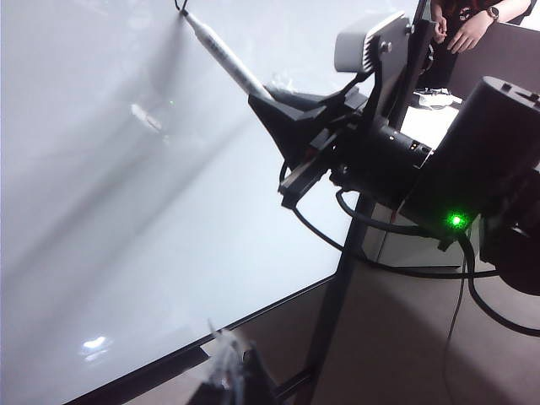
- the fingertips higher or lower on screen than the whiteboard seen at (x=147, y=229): lower
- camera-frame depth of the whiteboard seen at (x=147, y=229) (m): 0.442
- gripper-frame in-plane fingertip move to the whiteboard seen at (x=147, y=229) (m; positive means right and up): -0.143, -0.161
